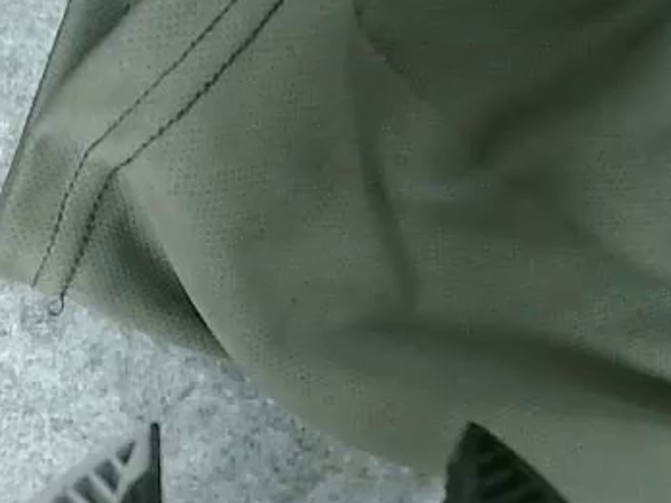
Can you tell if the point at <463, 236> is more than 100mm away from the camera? Yes.
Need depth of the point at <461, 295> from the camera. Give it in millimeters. Approximately 201mm.
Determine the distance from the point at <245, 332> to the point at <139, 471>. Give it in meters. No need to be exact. Approximately 0.08m.
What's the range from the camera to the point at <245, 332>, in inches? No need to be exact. Approximately 7in.
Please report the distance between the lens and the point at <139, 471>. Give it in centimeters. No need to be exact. Approximately 11cm.
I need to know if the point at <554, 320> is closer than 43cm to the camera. Yes.
